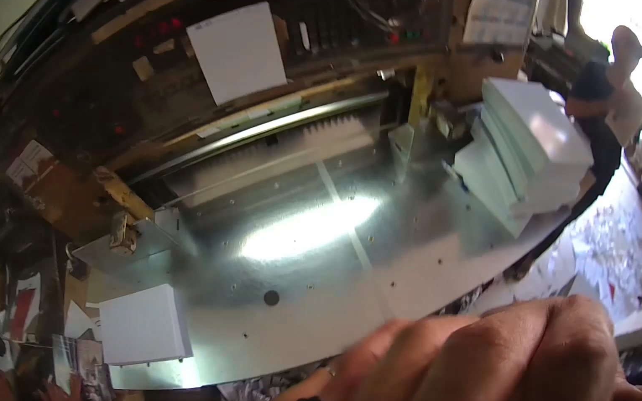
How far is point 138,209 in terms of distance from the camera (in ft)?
1.949

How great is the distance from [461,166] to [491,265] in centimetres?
30.4

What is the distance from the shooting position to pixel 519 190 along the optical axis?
0.496 m

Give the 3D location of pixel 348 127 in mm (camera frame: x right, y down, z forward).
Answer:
(115, -302, 1049)

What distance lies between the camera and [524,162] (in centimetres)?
46.5

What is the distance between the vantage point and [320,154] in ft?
3.460

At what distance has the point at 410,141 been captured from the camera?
0.716m

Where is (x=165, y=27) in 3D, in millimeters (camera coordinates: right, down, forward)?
(-224, -253, 263)

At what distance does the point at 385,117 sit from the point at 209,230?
0.682 m

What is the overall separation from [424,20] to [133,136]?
1.933 ft

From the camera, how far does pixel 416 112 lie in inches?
27.14

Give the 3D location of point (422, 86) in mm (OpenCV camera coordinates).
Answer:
(277, -309, 618)

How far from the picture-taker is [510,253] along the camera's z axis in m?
0.577

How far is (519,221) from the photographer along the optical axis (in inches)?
22.40

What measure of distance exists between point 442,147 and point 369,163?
23.4 centimetres

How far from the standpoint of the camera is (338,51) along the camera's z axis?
40.4cm
